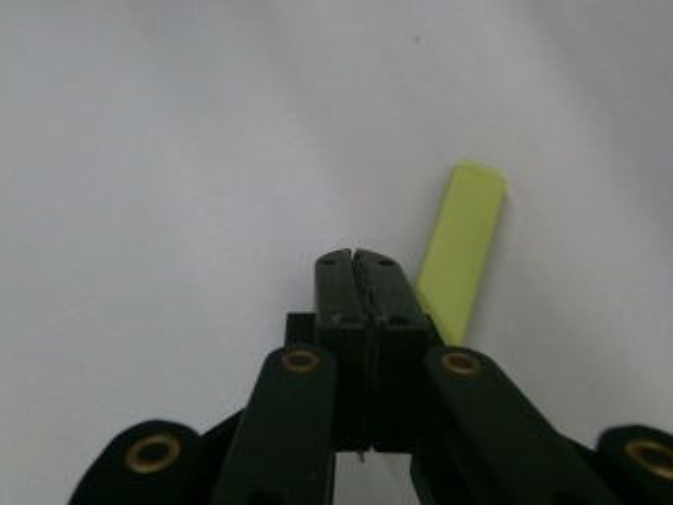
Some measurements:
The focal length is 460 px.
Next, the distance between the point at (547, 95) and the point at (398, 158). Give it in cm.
4.9
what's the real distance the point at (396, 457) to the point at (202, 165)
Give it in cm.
9.0
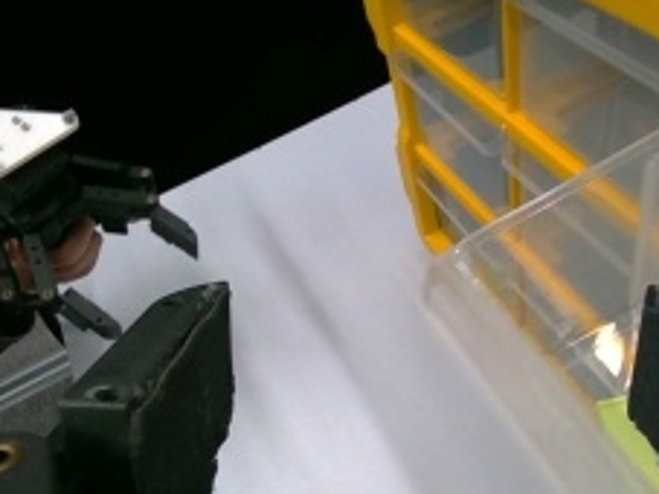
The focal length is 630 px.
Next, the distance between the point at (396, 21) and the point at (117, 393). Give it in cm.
37.1
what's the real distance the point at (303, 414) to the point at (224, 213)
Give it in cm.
25.6
